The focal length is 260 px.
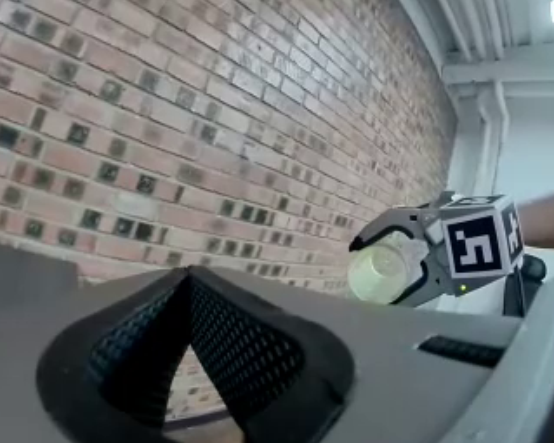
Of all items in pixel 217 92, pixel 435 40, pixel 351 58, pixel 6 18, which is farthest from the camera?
pixel 435 40

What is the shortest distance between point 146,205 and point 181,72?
352mm

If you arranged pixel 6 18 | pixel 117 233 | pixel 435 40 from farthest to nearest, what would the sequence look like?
pixel 435 40
pixel 117 233
pixel 6 18

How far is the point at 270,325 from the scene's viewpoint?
79mm

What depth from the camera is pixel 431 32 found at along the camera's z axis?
1.702 metres

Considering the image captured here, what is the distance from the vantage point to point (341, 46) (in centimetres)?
93.0

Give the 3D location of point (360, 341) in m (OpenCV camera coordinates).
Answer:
(0.022, 0.031, 0.071)

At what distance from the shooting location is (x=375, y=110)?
1.235 meters

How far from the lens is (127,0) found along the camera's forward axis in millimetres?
375

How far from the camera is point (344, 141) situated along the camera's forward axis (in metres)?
1.103

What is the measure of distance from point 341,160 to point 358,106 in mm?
262

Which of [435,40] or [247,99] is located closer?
[247,99]

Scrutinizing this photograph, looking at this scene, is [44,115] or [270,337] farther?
[44,115]

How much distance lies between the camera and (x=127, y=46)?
42.1cm

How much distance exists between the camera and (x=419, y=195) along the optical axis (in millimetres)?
2049

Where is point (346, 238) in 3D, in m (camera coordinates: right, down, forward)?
(0.332, 0.088, 1.344)

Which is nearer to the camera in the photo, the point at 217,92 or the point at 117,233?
the point at 117,233

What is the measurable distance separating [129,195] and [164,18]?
17.76 inches

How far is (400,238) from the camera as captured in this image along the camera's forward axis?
14.10 inches

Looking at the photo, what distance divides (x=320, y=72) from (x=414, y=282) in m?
0.811

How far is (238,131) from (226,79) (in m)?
0.154

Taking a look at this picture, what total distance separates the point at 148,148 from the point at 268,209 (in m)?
0.459

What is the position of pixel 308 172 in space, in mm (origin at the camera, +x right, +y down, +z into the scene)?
(118, -174, 986)
